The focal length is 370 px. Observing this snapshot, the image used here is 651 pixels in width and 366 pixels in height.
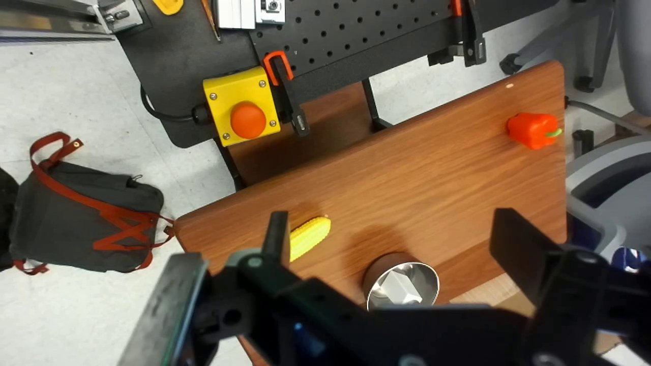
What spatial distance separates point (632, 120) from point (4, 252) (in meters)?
2.338

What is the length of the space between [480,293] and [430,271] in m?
0.201

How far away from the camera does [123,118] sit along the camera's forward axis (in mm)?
1081

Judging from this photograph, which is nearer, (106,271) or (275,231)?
(275,231)

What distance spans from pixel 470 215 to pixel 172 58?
51.5cm

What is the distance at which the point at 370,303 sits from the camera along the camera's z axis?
62.0 cm

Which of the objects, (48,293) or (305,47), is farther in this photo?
(48,293)

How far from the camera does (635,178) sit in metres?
1.109

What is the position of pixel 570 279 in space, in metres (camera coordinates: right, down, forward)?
(0.064, 0.025, 0.099)

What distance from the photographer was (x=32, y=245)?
1.038 metres

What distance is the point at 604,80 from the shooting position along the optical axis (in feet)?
5.084

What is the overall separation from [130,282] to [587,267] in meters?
1.406

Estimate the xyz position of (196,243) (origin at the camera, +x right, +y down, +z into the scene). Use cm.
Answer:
(-17.2, 7.7, 49.0)

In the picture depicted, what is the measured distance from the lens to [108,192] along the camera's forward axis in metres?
1.080

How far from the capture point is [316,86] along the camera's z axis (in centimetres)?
50.1

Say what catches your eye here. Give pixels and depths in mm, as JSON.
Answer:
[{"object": "maize", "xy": [308, 237], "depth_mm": 514}]

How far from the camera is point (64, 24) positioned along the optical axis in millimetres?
318
